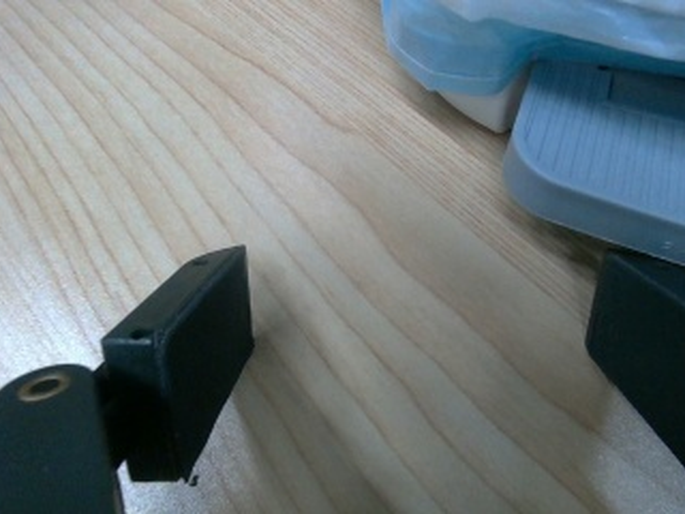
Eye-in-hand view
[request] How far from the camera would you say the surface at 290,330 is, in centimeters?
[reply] Approx. 10.5 cm.
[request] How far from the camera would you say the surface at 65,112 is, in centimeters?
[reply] Approx. 14.3 cm.
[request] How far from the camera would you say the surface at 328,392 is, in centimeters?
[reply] Approx. 9.8 cm.
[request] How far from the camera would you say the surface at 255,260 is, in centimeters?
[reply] Approx. 11.5 cm.
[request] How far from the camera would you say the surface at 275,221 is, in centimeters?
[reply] Approx. 12.0 cm.
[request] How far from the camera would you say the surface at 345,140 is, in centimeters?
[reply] Approx. 13.1 cm.
